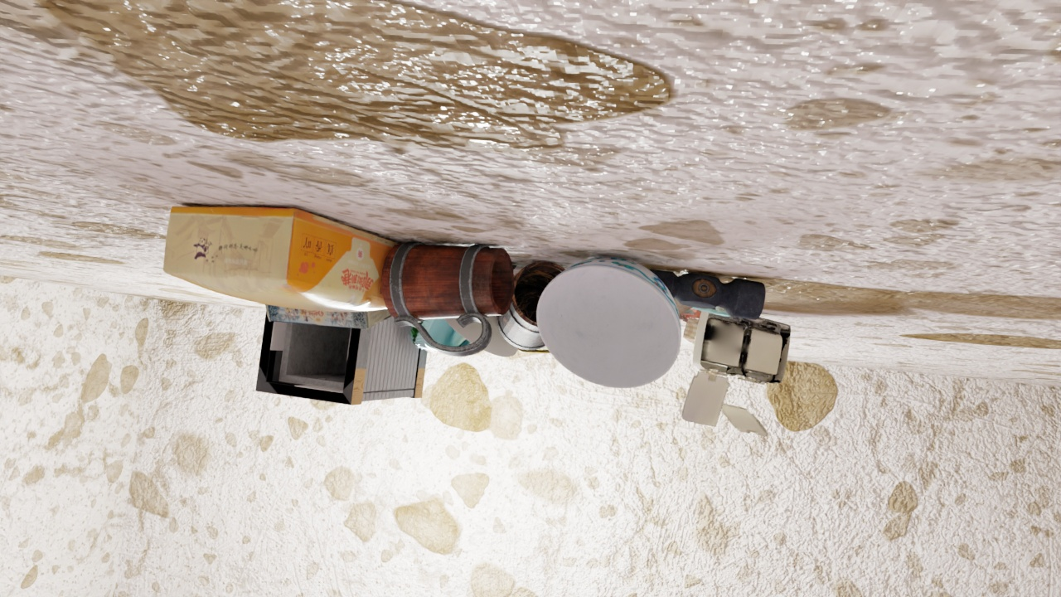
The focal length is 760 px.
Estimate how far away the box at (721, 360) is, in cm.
116.3
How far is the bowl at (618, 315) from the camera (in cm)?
76.3
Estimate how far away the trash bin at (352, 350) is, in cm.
112.3
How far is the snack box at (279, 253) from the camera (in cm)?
74.3
